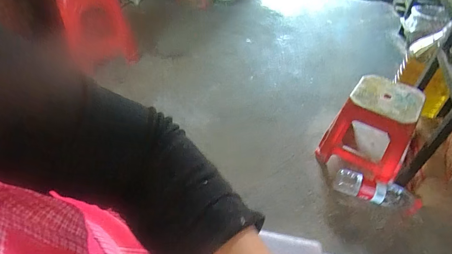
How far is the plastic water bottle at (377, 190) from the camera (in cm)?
115.0
